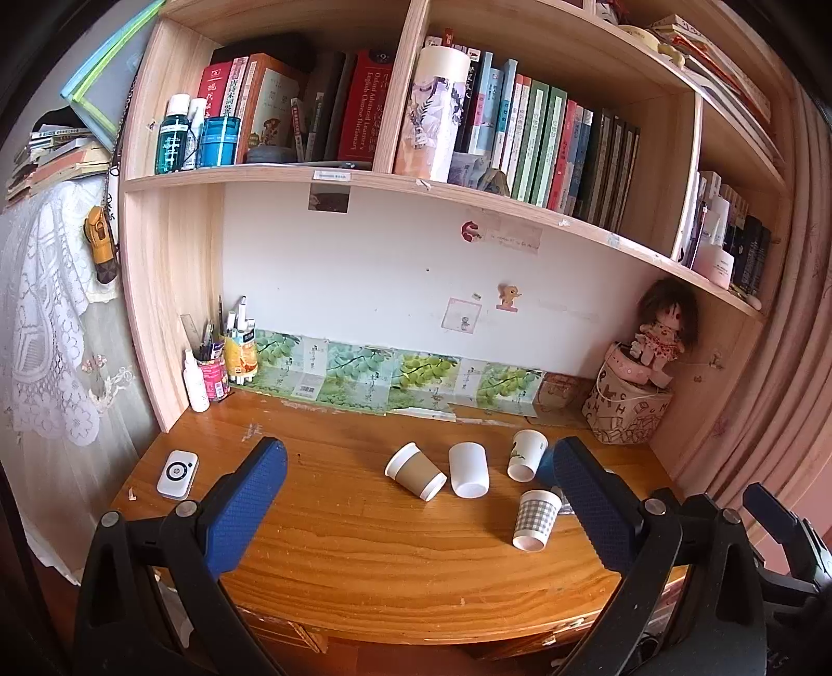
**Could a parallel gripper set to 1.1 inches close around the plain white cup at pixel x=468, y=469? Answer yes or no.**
No.

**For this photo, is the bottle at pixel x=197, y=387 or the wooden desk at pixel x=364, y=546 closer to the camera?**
The wooden desk.

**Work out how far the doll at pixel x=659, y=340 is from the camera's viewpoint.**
59.6 centimetres.

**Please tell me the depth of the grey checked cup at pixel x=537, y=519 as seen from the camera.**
41.0 centimetres.

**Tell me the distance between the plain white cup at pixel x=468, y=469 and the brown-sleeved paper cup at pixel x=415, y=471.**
9.2 centimetres.

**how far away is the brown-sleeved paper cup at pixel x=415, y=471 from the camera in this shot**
47.3 centimetres.

